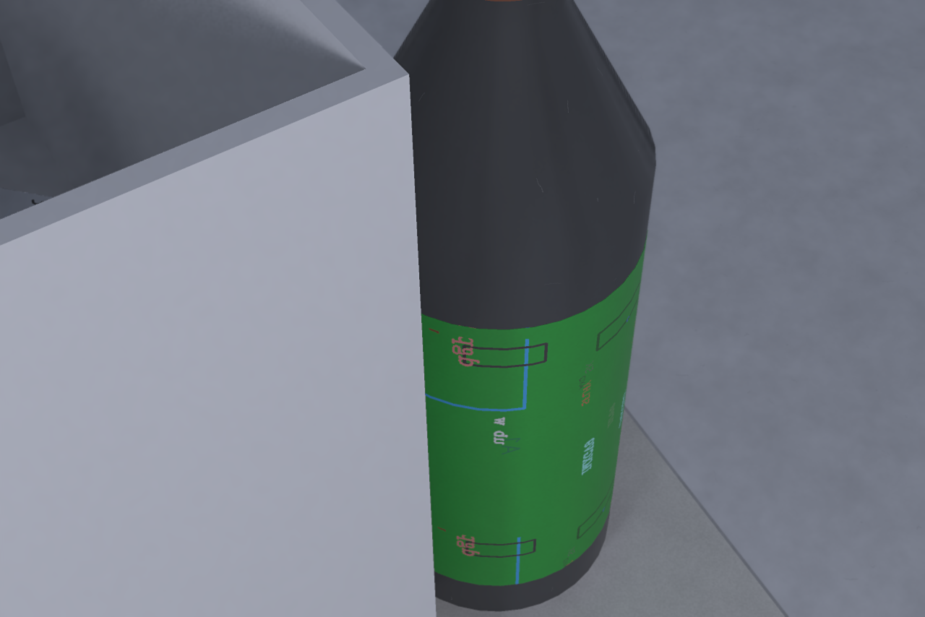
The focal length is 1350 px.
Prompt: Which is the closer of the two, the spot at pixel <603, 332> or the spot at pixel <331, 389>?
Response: The spot at pixel <331, 389>

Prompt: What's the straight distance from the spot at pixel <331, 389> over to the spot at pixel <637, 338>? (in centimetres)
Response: 125.5 centimetres

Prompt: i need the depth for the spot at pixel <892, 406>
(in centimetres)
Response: 141.8 centimetres

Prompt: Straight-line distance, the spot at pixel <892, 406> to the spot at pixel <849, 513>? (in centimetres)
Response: 14.9 centimetres

